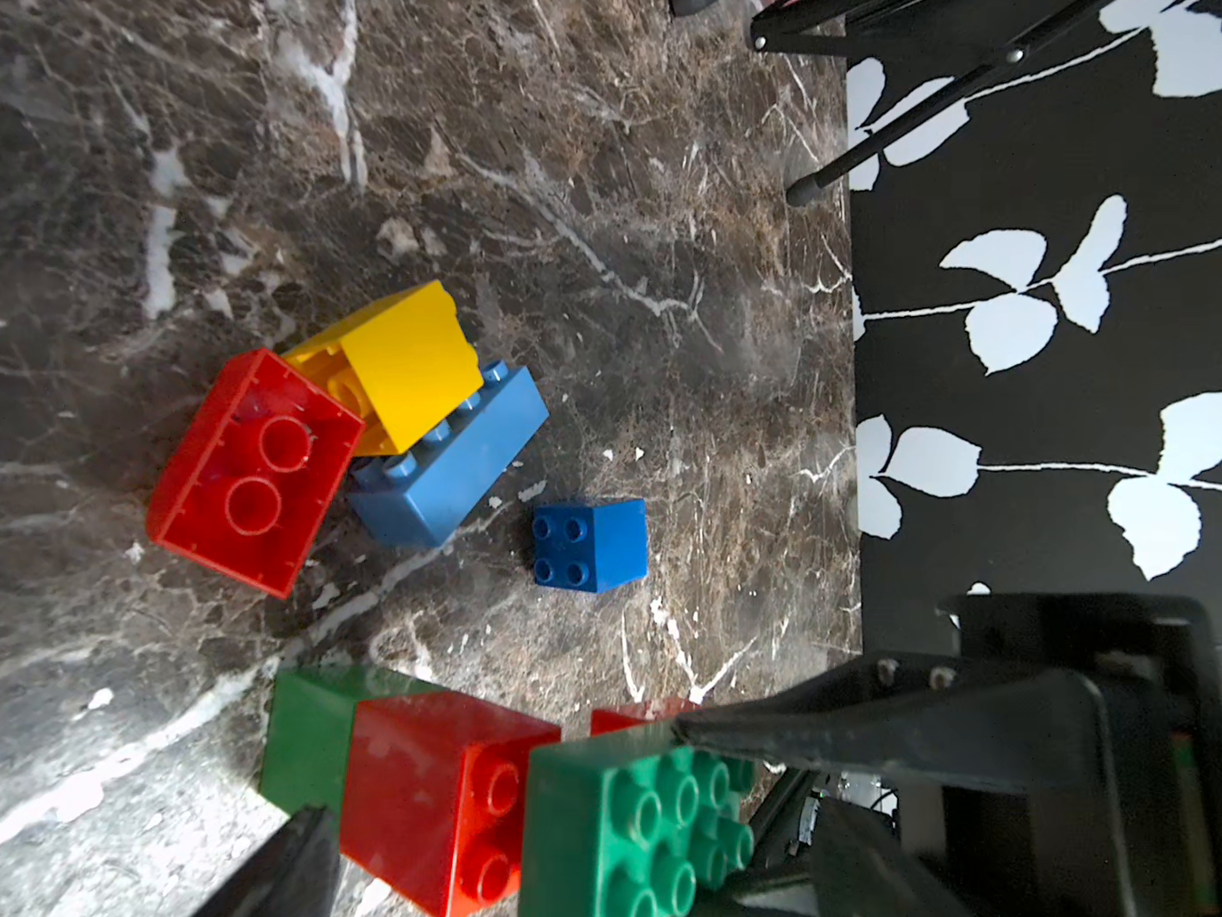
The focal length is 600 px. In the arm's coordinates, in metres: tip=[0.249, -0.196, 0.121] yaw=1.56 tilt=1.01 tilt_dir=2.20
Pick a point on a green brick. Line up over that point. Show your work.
Green brick: pixel (305, 738)
Where the gripper would land: (376, 755)
Error right in the image ≈ 0.004 m
Error up in the image ≈ -0.005 m, after correcting for the viewing angle (in raw pixels, the point is above the landing spot)
Image right, in the arm's axes = (cos(yaw), sin(yaw)) = (cos(1.56), sin(1.56)) = (0.011, 1.000)
Image up, in the arm's axes = (-sin(yaw), cos(yaw)) = (-1.000, 0.011)
Move = error right × image right + error up × image up = 0.004 × (0.011, 1.000) + (-0.005) × (-1.000, 0.011) = (0.005, 0.004) m
New position = tip + move = (0.249, -0.196) + (0.005, 0.004) = (0.254, -0.192) m
Distance to move = √(0.005² + 0.004²) = 0.006 m
Lined up before the move (within 0.02 m)? 0.006 < 0.02, so yes
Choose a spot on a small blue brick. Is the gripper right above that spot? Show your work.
Small blue brick: pixel (592, 541)
Where the gripper would land: (376, 755)
Error right in the image ≈ 0.113 m
Error up in the image ≈ 0.040 m
Image right, in the arm's axes = (cos(yaw), sin(yaw)) = (cos(1.56), sin(1.56)) = (0.011, 1.000)
Image up, in the arm's axes = (-sin(yaw), cos(yaw)) = (-1.000, 0.011)
Move = error right × image right + error up × image up = 0.113 × (0.011, 1.000) + 0.040 × (-1.000, 0.011) = (-0.039, 0.113) m
New position = tip + move = (0.249, -0.196) + (-0.039, 0.113) = (0.210, -0.083) m
Distance to move = √((-0.039)² + 0.113²) = 0.120 m
Lined up (within 0.02 m)? 0.120 ≥ 0.02, so no
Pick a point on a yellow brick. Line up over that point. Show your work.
Yellow brick: pixel (408, 362)
Where the gripper would land: (376, 755)
Error right in the image ≈ 0.024 m
Error up in the image ≈ 0.087 m
Image right, in the arm's axes = (cos(yaw), sin(yaw)) = (cos(1.56), sin(1.56)) = (0.011, 1.000)
Image up, in the arm's axes = (-sin(yaw), cos(yaw)) = (-1.000, 0.011)
Move = error right × image right + error up × image up = 0.024 × (0.011, 1.000) + 0.087 × (-1.000, 0.011) = (-0.087, 0.025) m
New position = tip + move = (0.249, -0.196) + (-0.087, 0.025) = (0.162, -0.171) m
Distance to move = √((-0.087)² + 0.025²) = 0.091 m
Lined up before the move (within 0.02 m)? 0.091 ≥ 0.02, so no
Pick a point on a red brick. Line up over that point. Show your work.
Red brick: pixel (254, 469)
Where the gripper would land: (376, 755)
Error right in the image ≈ -0.011 m
Error up in the image ≈ 0.059 m
Image right, in the arm's axes = (cos(yaw), sin(yaw)) = (cos(1.56), sin(1.56)) = (0.011, 1.000)
Image up, in the arm's axes = (-sin(yaw), cos(yaw)) = (-1.000, 0.011)
Move = error right × image right + error up × image up = -0.011 × (0.011, 1.000) + 0.059 × (-1.000, 0.011) = (-0.059, -0.010) m
New position = tip + move = (0.249, -0.196) + (-0.059, -0.010) = (0.190, -0.206) m
Distance to move = √((-0.059)² + (-0.010)²) = 0.060 m
Lined up before the move (within 0.02 m)? 0.060 ≥ 0.02, so no
